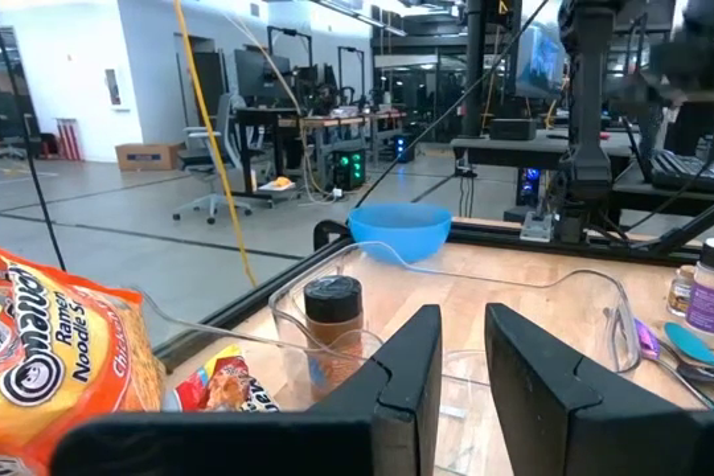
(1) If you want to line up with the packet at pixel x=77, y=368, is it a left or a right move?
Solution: left
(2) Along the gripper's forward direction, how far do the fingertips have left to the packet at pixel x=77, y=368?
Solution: around 6.7 cm
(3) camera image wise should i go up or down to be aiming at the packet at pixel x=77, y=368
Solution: down
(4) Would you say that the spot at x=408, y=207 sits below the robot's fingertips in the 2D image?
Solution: no
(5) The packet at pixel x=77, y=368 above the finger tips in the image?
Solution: no
